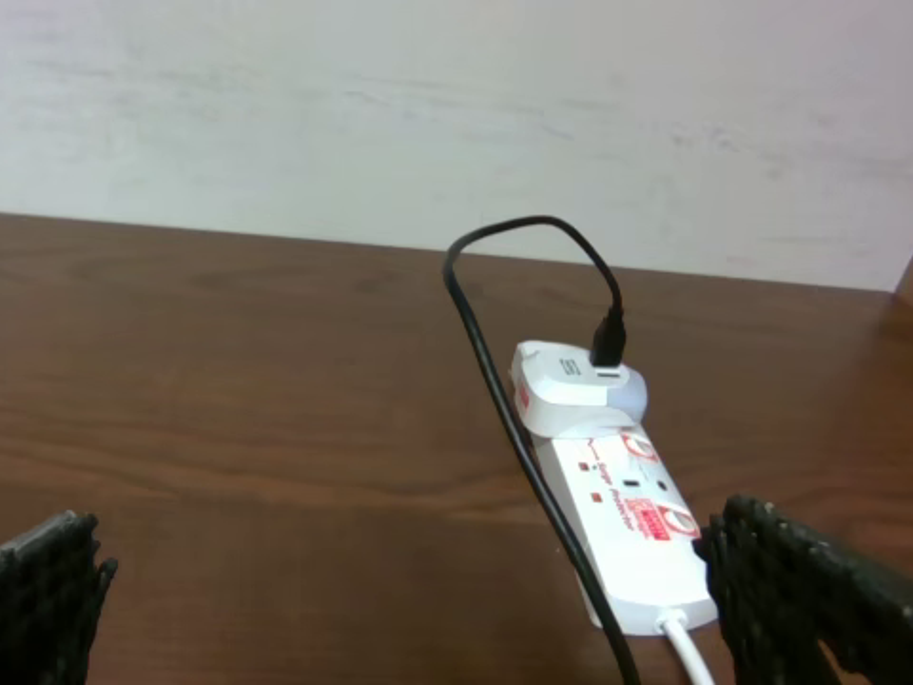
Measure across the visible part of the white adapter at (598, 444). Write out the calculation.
Physical span ≈ 15.6 cm
Edge pixels: (561, 345), (665, 623)
Apparent span = sqrt((665 - 561)^2 + (623 - 345)^2) = 297 px
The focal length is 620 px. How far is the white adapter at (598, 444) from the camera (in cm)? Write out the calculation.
Depth = focal length * physical span / apparent span = 620 * 15.6 / 297 = 32.6 cm
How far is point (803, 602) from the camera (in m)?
0.070
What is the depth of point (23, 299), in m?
0.464
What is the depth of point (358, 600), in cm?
27.5
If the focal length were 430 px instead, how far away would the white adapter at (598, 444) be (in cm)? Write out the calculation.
Depth = focal length * physical span / apparent span = 430 * 15.6 / 297 = 22.6 cm
